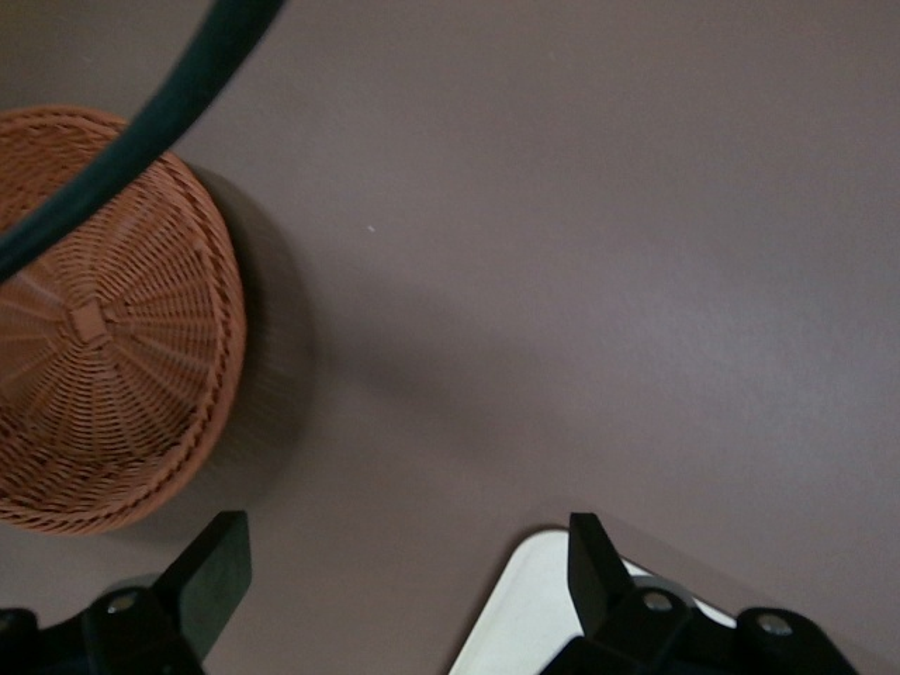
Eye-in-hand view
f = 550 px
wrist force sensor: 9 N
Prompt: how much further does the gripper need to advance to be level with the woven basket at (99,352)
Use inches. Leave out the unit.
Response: 9.7

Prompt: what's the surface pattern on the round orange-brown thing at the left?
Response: woven wicker, radiating from the centre

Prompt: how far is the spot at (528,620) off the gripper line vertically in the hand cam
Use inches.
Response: 6.7 down

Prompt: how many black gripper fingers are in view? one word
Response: Two

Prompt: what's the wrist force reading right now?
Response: 9 N

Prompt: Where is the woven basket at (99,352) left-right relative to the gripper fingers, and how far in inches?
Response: 9.9 left

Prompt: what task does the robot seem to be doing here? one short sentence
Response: Can't tell for sure, but the open gripper is over a table with a basket and a white object, so it may be a pick-and-place.

